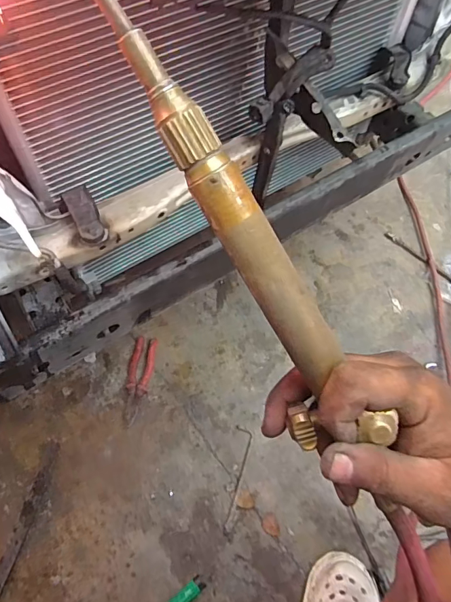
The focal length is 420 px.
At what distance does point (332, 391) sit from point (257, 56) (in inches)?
18.43

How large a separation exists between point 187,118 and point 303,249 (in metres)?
0.94

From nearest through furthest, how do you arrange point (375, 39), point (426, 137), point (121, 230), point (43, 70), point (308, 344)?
point (308, 344) < point (43, 70) < point (121, 230) < point (375, 39) < point (426, 137)

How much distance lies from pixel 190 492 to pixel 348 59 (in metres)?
0.82

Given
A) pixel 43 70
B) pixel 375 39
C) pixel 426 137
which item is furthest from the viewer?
pixel 426 137

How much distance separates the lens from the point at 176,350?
97.4cm

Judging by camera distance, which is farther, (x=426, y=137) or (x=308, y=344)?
(x=426, y=137)

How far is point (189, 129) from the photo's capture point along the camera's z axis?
205mm

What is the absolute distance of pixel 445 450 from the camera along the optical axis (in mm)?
245

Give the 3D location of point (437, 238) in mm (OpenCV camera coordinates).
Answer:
(559, -167, 1147)

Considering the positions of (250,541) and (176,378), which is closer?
(250,541)

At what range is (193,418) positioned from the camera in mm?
916

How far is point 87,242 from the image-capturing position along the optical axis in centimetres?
51.1

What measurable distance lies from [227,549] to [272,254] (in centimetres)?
76.6

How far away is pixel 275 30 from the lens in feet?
1.55

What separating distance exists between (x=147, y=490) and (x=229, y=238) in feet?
2.49

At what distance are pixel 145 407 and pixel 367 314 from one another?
56.9 cm

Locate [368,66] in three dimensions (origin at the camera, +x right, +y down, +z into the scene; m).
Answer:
(0.232, -0.383, 0.680)

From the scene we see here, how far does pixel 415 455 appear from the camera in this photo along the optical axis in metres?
0.25

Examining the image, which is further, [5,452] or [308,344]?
[5,452]

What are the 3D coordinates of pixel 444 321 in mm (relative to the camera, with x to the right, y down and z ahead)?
(520, 45, 1045)

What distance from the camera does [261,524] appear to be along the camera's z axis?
2.777ft

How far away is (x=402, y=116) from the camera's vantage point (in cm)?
82.4
